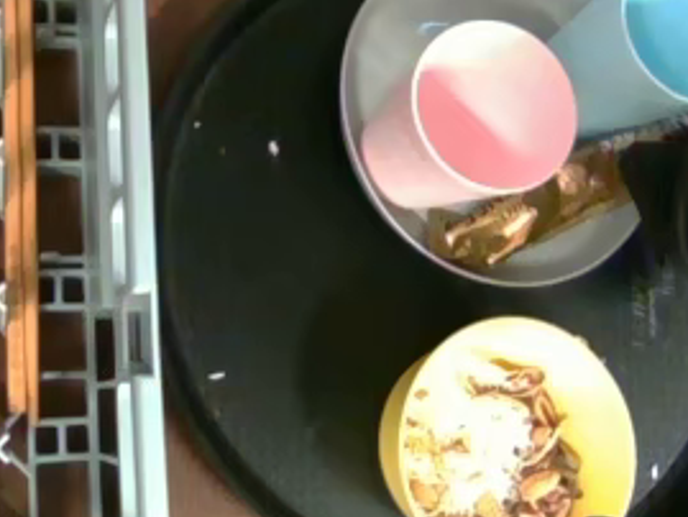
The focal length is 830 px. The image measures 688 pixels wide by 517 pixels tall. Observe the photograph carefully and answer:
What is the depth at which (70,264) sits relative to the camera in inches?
14.40

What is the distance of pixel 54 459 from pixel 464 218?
0.240 m

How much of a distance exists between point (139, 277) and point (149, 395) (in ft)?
0.138

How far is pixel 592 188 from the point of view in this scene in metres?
0.466

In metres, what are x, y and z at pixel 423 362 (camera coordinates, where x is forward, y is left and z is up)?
(0.399, -0.035, -0.048)

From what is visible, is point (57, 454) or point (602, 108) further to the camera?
point (602, 108)

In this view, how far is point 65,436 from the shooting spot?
350mm

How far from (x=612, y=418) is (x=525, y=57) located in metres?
0.175

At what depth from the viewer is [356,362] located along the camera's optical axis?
1.399 ft

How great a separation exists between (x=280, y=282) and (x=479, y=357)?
10.5 centimetres

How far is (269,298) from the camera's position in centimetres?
41.4

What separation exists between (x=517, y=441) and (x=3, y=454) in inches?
9.69

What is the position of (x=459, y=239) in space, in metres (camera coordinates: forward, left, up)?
(0.449, -0.056, 0.010)

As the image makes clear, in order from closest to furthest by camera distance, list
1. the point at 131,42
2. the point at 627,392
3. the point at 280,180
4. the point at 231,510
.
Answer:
1. the point at 131,42
2. the point at 231,510
3. the point at 280,180
4. the point at 627,392

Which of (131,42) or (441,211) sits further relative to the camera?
(441,211)

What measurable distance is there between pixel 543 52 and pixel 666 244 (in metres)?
0.105

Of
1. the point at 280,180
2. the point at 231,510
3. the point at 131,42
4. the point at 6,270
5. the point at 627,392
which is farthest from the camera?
the point at 627,392

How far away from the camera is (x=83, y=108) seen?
1.220ft

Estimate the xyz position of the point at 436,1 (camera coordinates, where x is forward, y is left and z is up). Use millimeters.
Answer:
(474, -47, 139)

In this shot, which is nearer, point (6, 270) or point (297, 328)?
point (6, 270)

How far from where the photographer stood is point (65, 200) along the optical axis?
374mm

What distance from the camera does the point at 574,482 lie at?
1.409ft

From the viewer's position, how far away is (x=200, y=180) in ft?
1.342
